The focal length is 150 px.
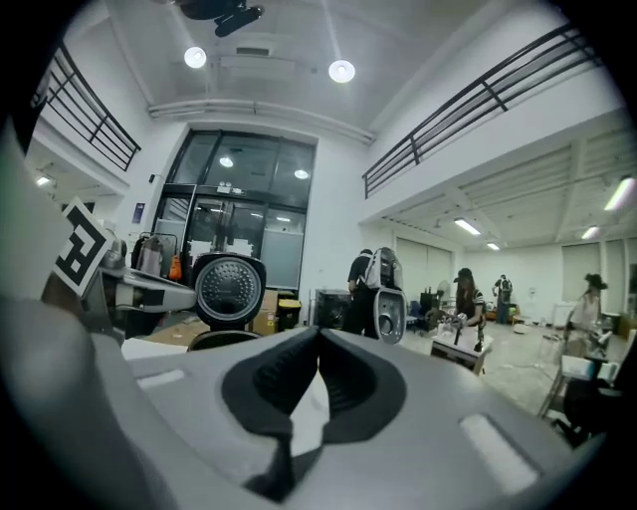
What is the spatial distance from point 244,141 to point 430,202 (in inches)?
174.80

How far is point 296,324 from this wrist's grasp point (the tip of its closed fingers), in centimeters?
270.8

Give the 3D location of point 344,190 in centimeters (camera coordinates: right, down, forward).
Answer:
(57.0, -152.1, 330.6)

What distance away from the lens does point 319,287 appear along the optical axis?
3036 millimetres

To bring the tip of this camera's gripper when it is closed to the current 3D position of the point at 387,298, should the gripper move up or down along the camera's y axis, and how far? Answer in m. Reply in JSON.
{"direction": "down", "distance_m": 0.293}

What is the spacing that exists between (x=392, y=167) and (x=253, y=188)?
2.947 meters

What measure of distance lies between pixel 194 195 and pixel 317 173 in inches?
108.07

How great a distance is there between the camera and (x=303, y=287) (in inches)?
116.44

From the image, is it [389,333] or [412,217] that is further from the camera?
[412,217]

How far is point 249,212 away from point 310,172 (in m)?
1.793

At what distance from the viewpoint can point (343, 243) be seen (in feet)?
10.558

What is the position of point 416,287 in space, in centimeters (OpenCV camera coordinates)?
(277.7, 90.2, 386.7)

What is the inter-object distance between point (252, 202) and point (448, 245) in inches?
248.36

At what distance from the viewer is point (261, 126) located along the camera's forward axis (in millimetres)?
2818

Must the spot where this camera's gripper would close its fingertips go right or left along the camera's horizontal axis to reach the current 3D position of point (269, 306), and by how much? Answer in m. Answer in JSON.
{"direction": "left", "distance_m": 0.845}

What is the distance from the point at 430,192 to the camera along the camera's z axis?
1712 millimetres

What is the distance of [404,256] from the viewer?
150.27 inches

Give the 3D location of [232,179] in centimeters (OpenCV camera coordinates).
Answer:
(-198.9, -172.9, 290.4)

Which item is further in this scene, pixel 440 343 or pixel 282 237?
pixel 282 237

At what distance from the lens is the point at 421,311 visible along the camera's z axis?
3484 millimetres

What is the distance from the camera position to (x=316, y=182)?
123.08 inches

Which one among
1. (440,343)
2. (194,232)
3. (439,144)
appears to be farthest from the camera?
(194,232)

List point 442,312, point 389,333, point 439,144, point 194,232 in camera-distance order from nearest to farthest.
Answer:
point 389,333 → point 439,144 → point 194,232 → point 442,312

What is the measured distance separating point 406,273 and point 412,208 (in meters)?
1.850

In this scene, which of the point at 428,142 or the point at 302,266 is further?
the point at 302,266

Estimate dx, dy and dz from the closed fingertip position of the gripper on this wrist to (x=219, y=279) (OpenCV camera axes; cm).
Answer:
(-33.7, 2.6, 34.7)

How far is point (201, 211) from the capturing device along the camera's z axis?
2.629 m
